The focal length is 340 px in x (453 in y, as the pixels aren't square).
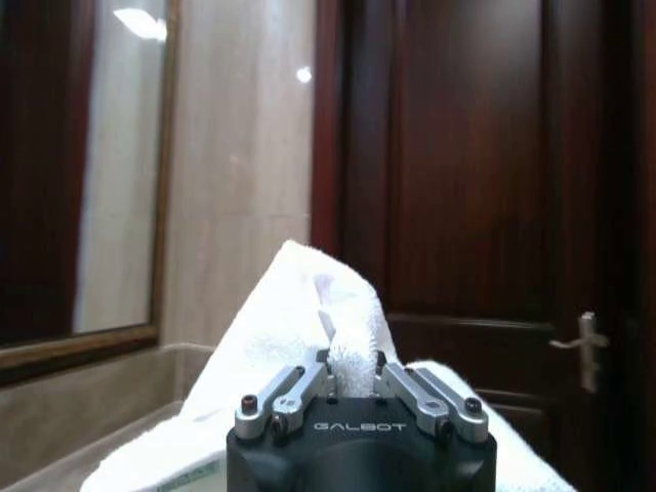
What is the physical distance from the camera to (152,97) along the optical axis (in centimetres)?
103.3

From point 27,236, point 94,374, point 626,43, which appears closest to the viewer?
point 94,374

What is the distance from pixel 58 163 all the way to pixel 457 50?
1255mm

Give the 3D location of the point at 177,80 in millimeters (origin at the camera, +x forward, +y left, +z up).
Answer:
(918, 423, 346)

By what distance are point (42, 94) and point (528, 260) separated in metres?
1.438

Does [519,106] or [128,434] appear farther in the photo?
[519,106]

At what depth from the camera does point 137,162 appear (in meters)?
1.024

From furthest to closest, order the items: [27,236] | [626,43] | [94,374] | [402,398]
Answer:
[27,236] → [626,43] → [94,374] → [402,398]

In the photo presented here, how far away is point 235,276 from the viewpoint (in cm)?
93.6

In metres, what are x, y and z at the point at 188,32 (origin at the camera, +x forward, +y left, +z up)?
(1.017, 0.437, 0.493)

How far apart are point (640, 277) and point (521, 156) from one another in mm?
327

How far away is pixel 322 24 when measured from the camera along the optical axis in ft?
2.991

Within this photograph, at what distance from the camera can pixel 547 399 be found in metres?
0.840

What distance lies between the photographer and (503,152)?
0.897 m

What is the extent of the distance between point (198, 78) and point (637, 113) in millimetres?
1136

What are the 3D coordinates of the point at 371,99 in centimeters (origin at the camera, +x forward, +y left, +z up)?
(98.2, -11.5, 32.6)

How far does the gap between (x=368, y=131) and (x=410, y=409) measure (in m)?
0.891

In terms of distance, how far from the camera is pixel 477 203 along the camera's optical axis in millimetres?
904

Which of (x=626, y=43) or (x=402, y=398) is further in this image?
(x=626, y=43)

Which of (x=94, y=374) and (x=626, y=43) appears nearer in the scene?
(x=94, y=374)

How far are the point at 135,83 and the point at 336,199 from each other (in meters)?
0.707

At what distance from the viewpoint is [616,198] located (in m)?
0.801

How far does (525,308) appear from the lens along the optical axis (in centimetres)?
86.3
